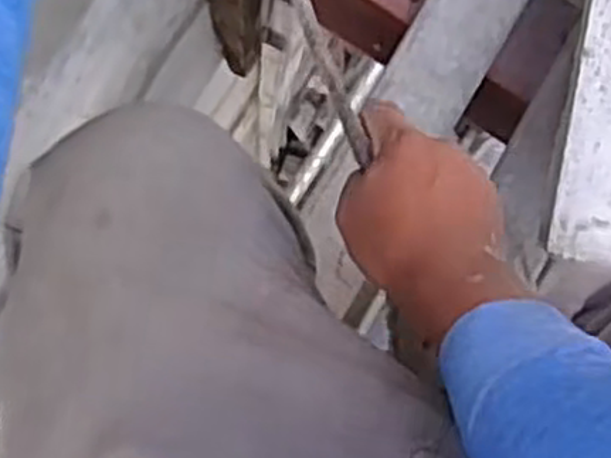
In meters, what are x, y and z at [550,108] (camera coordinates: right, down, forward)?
(0.214, -0.105, 0.846)

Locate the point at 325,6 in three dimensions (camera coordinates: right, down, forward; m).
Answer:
(0.025, -0.248, 1.108)

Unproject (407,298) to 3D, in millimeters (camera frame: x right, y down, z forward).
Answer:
(57, 37, 537)

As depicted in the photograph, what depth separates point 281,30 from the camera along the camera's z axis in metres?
1.66

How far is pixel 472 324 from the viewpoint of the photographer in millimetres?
475

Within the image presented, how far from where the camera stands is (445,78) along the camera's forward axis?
0.84m

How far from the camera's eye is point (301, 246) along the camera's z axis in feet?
2.20

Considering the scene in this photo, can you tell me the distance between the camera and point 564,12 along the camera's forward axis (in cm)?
91.1

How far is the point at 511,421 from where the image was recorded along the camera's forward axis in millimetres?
422

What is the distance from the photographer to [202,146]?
59.2 cm

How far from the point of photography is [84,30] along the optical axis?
0.72m

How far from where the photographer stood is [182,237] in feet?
1.86

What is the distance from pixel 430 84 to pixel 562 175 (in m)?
0.15
